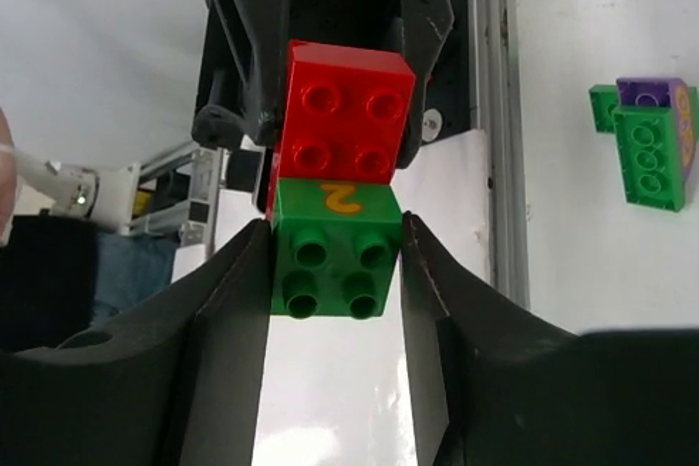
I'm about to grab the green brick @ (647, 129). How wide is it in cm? 3.3
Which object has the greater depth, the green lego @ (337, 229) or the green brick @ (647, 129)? green brick
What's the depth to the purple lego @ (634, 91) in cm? 32.3
